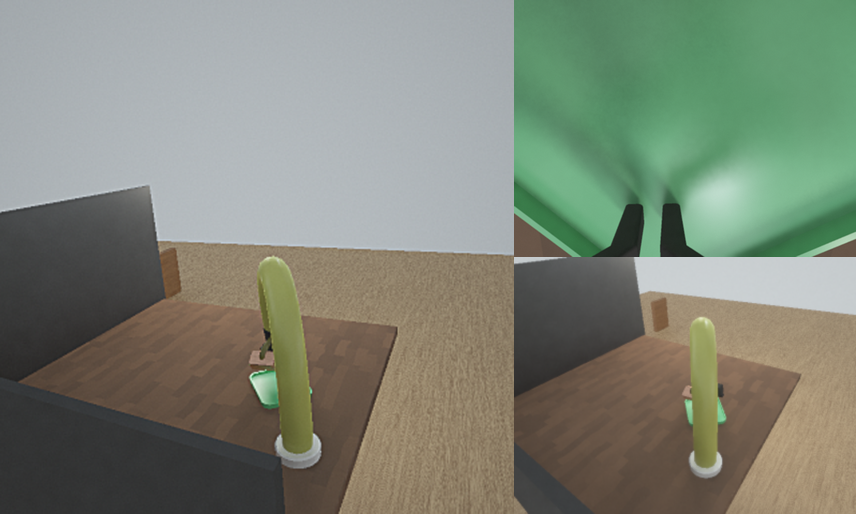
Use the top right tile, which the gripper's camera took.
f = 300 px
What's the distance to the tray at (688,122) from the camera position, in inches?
Around 3.7 inches.
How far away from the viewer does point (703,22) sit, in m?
It's about 0.078 meters away.
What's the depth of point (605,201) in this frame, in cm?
Estimated at 11.1 centimeters.
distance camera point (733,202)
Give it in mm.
Somewhere near 107 millimeters.
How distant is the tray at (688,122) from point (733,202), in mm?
roughly 35 millimeters
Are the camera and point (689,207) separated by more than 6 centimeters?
Yes.
